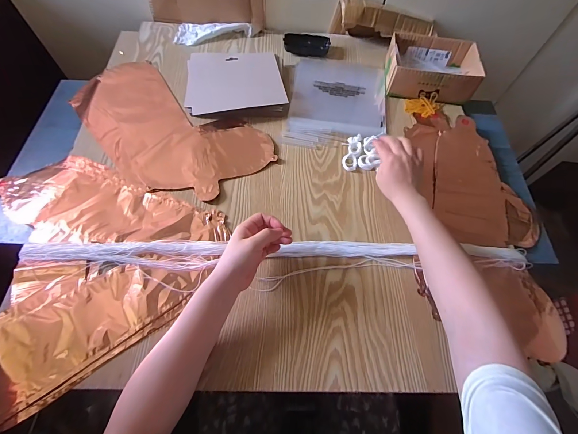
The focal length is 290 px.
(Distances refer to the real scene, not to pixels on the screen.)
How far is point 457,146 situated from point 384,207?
215 millimetres

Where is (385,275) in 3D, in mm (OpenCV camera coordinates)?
(158, 95, 477)

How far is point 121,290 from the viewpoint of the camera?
451 millimetres

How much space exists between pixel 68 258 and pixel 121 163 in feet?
0.633

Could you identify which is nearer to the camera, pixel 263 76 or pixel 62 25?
pixel 263 76

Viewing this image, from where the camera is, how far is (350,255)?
1.577 feet

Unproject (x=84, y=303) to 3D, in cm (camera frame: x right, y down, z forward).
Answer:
(-30.0, 12.7, 43.0)

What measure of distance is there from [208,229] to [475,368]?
0.404 meters

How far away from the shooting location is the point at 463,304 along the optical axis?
35.8cm

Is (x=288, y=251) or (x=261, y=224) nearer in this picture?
(x=261, y=224)

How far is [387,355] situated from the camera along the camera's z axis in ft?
1.384

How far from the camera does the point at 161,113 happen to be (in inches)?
24.52

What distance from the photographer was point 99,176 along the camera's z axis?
0.534 meters

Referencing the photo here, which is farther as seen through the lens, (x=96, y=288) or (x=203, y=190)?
(x=203, y=190)

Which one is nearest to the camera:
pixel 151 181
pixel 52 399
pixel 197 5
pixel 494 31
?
pixel 52 399

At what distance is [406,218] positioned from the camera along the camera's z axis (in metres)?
0.463

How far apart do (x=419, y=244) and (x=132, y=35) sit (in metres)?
0.821

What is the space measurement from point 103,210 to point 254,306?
0.314 meters

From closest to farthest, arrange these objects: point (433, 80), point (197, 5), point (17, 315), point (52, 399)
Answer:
point (52, 399) → point (17, 315) → point (433, 80) → point (197, 5)

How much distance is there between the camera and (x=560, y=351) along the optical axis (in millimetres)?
440

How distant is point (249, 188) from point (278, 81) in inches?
10.40

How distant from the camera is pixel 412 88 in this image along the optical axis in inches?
25.14

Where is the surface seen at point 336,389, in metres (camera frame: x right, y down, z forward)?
(0.065, 0.235, 0.397)
